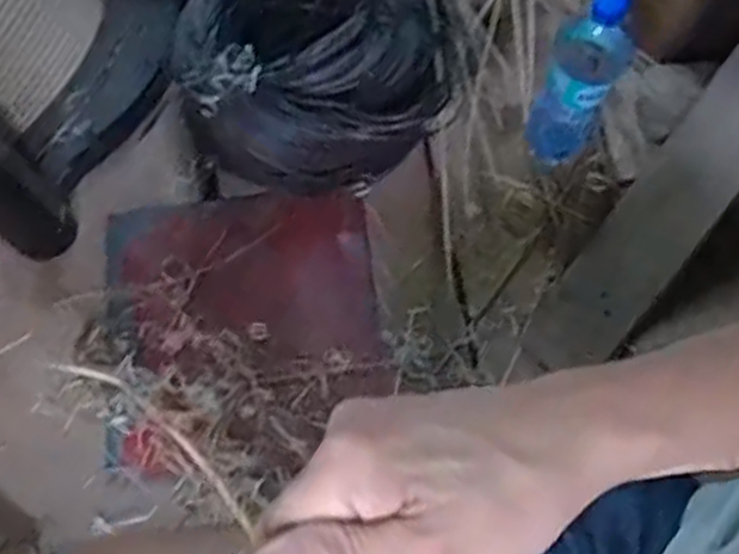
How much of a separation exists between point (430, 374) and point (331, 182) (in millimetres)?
242

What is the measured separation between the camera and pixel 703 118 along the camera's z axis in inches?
35.10

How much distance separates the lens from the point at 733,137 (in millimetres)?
879

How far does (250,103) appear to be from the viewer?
0.879m

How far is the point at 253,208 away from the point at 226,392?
0.223 metres

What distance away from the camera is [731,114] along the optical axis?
0.877 metres

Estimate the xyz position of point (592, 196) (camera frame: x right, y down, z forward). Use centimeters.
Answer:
(24.9, -9.0, 94.5)

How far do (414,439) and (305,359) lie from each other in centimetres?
66.1

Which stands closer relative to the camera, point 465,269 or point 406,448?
point 406,448

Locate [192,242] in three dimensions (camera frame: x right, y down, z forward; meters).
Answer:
(-0.211, -0.041, 0.987)

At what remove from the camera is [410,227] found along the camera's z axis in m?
0.977

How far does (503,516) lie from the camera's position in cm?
26.8

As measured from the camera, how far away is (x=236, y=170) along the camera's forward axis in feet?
3.229

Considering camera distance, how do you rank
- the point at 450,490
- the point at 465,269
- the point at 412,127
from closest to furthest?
the point at 450,490
the point at 412,127
the point at 465,269

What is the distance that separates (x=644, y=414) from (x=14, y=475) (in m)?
0.789

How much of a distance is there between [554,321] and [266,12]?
1.546 ft

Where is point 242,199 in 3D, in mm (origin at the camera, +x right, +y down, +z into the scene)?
(-152, -92, 991)

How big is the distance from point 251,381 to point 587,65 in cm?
50.0

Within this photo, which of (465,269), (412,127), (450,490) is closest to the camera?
(450,490)

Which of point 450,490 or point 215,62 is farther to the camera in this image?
point 215,62

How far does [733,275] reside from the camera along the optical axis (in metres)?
0.911

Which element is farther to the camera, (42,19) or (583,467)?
(42,19)

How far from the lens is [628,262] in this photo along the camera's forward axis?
36.83 inches
